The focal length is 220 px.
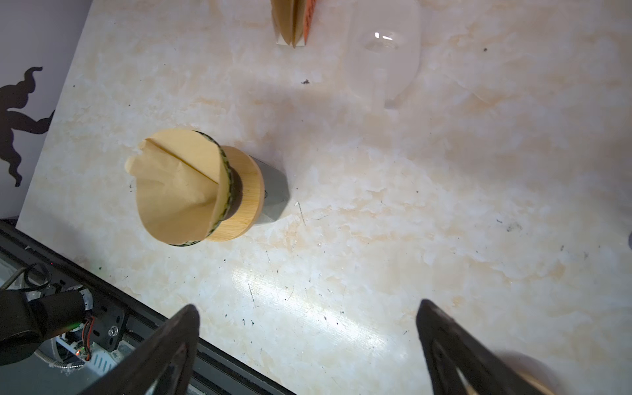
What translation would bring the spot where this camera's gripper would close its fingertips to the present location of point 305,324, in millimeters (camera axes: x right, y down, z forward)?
(-1, 132, 220)

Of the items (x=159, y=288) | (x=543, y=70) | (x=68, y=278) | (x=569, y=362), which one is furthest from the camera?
(x=68, y=278)

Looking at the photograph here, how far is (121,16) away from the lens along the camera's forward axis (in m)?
0.460

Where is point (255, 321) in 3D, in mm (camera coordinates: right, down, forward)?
(-78, 188, 331)

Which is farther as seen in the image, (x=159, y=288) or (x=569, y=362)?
(x=159, y=288)

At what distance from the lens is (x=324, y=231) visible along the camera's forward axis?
1.055ft

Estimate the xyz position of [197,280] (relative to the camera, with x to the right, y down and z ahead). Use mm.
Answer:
(-180, 142, 360)

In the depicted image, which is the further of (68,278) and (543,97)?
(68,278)

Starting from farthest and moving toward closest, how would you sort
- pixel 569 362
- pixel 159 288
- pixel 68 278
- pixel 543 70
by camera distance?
1. pixel 68 278
2. pixel 159 288
3. pixel 543 70
4. pixel 569 362

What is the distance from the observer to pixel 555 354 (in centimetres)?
24.9

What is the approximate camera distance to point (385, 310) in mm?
293

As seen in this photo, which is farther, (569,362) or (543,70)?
(543,70)

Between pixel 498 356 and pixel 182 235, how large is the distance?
0.371m

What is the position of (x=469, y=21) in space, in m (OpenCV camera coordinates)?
(0.225, -0.214, 0.305)

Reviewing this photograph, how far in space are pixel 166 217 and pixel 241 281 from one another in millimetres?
175

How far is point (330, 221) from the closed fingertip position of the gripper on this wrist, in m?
0.229

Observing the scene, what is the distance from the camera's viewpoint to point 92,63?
1.527ft

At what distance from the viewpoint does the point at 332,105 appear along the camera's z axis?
338mm

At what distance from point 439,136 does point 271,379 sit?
1.303 feet

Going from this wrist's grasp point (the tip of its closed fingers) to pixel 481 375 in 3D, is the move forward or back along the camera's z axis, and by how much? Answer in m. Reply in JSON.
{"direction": "back", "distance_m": 0.033}

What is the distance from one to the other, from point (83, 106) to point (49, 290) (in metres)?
0.339

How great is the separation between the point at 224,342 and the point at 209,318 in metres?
0.042

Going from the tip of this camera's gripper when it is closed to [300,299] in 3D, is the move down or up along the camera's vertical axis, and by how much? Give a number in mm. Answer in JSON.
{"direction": "down", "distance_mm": 101}

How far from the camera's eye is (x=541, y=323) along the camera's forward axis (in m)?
0.254

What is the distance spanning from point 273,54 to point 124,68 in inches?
12.51

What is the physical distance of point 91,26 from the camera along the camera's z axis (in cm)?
47.7

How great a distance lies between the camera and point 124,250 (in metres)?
0.399
